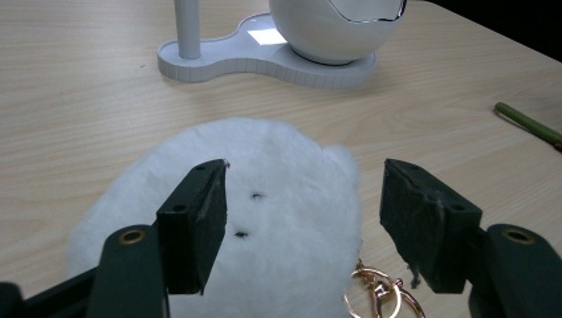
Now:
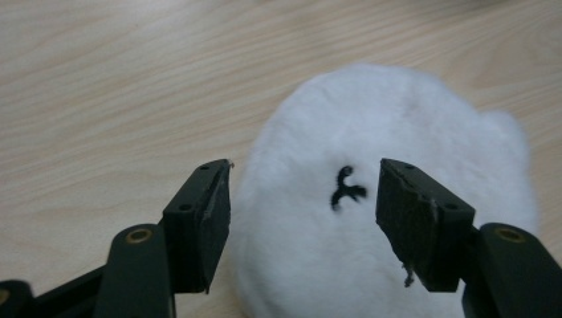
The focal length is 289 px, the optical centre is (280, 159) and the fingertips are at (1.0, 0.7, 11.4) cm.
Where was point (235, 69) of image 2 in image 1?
[134, 124]
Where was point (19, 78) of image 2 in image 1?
out of view
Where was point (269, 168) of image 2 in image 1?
[130, 181]
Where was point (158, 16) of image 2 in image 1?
[83, 89]
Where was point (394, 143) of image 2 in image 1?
[251, 168]
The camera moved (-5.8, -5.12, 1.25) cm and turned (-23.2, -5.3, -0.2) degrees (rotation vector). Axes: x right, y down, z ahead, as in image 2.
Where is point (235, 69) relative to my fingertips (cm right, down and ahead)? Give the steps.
In image 1: (134, 124)
Lens distortion: small
With the camera's turn undone = (134, 124) rotated by (23.2, 5.3, 0.2) degrees = (149, -4)
Shift in x = 149 - 235 = -86 px
Pixels from centre = 149 - 280 = -131 px
Depth = (focal length * move right - pixels from centre * move ahead) / shift = (289 * (-5.8) - (-131) * 1.25) / (-86) = (-1676.2 - (-163.75)) / (-86) = -1512.45 / (-86) = 17.6 cm
Right of the camera = (x - centre x) * depth / focal length = (235 - 280) * 17.6 / 289 = -2.7 cm
Down from the camera = (y - centre y) * depth / focal length = (69 - 159) * 17.6 / 289 = -5.5 cm
From the fingertips = (right, down, depth) - fingertips = (-2.7, -5.5, 17.6) - (1.0, 0.7, 11.4) = (-3.7, -6.2, 6.2) cm
If I closed now, would that point be between the fingertips? no
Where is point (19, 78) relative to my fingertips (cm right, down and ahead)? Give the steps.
In image 1: out of view, so can't triangulate
Estimated depth ≈ 16.7 cm
Right of the camera ≈ -15.3 cm
Down from the camera ≈ -4.7 cm
From the fingertips = (right, down, depth) - fingertips = (-15.3, -4.7, 16.7) - (1.0, 0.7, 11.4) = (-16.3, -5.4, 5.3) cm
If I closed now, would that point be between the fingertips? no
